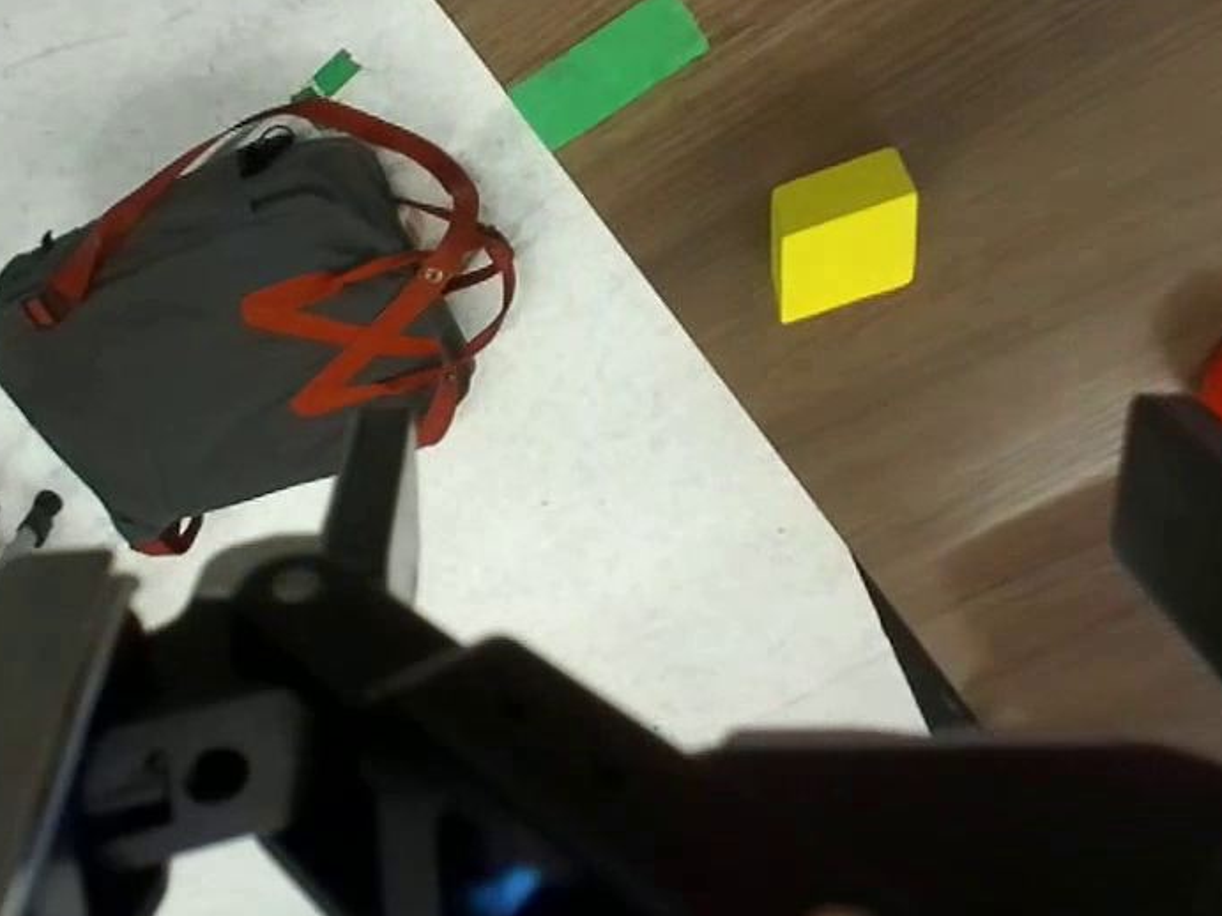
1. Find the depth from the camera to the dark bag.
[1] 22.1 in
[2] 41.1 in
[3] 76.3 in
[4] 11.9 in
[2]
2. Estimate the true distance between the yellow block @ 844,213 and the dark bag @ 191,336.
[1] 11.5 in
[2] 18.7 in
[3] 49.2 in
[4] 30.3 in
[4]
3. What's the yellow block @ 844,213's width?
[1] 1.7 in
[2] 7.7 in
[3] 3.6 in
[1]
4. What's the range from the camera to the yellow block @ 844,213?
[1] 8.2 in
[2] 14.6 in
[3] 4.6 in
[2]
